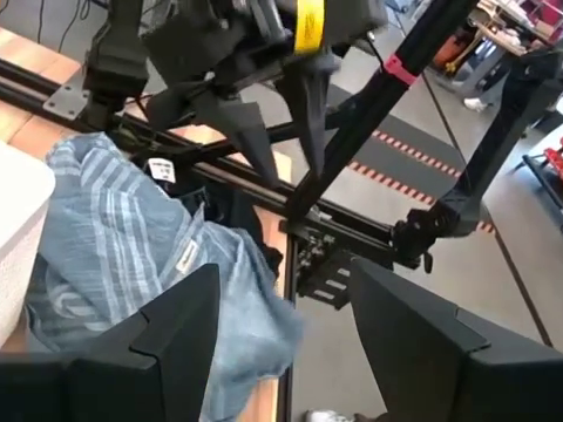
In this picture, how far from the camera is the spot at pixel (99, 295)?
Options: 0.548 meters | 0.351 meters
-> 0.351 meters
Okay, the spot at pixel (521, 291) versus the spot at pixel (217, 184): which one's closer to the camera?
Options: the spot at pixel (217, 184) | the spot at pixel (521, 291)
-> the spot at pixel (217, 184)
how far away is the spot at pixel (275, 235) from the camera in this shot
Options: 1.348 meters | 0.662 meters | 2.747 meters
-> 0.662 meters
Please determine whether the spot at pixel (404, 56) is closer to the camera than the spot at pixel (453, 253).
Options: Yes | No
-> Yes
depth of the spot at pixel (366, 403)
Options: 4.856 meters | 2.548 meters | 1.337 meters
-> 1.337 meters
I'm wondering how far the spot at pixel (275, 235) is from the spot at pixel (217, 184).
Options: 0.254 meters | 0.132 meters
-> 0.132 meters
